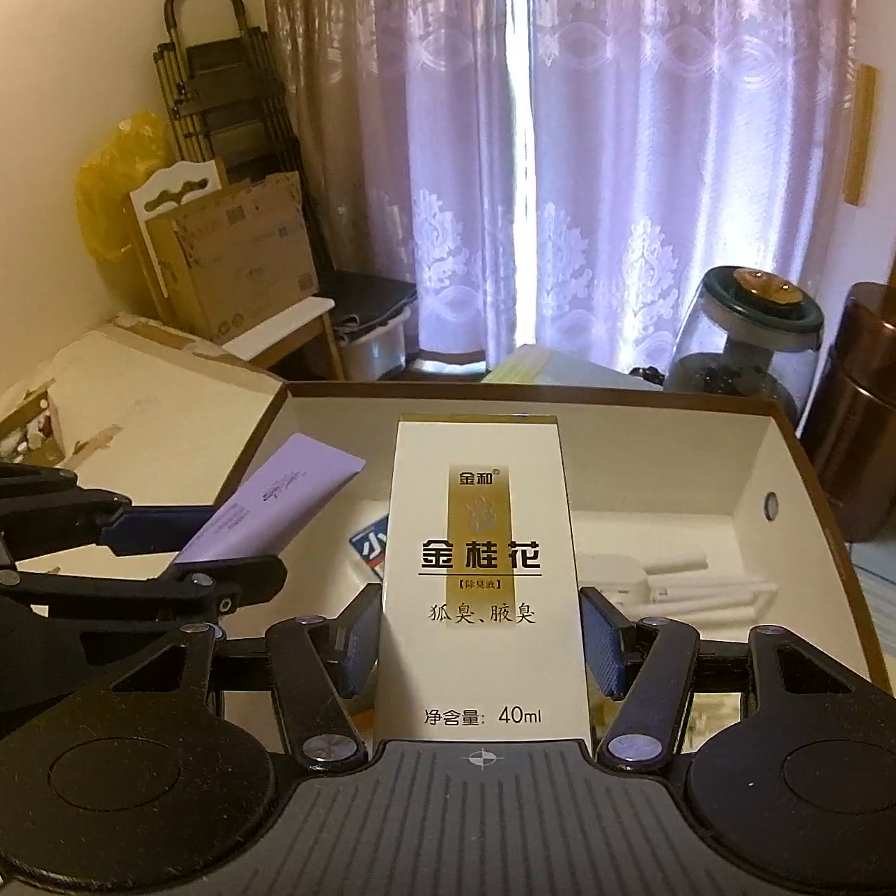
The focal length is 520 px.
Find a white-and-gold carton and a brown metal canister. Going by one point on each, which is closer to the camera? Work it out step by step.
White-and-gold carton: pixel (481, 583), depth ≈ 13.5 cm
Brown metal canister: pixel (891, 409), depth ≈ 28.8 cm
Comparison: 13.5 < 28.8
Answer: white-and-gold carton
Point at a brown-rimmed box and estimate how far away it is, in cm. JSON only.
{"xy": [791, 530], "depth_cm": 28.5}
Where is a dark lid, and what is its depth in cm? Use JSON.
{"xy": [724, 293], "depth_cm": 33.8}
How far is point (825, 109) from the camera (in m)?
0.762
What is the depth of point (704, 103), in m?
0.921
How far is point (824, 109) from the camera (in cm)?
76.4
